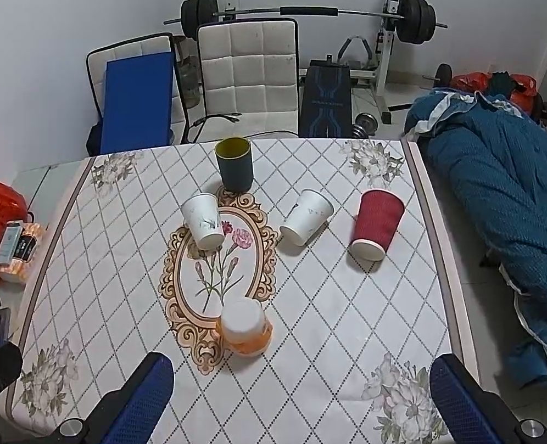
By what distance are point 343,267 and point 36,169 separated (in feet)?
3.580

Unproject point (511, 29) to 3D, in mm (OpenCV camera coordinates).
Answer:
(1743, -1558, 1792)

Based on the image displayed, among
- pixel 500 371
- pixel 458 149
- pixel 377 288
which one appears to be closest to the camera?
pixel 377 288

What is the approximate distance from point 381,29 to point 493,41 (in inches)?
39.99

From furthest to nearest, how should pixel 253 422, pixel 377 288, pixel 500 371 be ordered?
pixel 500 371 → pixel 377 288 → pixel 253 422

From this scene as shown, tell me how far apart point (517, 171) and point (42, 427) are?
1924mm

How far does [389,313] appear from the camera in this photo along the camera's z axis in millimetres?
601

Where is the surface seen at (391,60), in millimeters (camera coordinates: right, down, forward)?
(852, -1243, 2219)

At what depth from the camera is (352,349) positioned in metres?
0.565

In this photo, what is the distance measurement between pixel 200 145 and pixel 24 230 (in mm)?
561

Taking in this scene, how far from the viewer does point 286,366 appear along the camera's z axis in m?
0.556

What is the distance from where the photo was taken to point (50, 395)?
525 mm

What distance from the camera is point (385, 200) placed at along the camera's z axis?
2.158ft

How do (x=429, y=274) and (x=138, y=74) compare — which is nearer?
(x=429, y=274)

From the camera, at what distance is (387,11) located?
166.1 cm

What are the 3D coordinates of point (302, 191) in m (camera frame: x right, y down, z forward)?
(0.067, -0.071, 0.775)

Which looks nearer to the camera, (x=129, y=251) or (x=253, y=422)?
(x=253, y=422)

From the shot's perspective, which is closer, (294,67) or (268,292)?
(268,292)

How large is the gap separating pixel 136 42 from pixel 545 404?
8.064ft

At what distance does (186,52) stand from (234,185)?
4.617 ft

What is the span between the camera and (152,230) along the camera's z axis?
0.750m

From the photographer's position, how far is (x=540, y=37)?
176.0cm

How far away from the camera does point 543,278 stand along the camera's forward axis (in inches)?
35.99
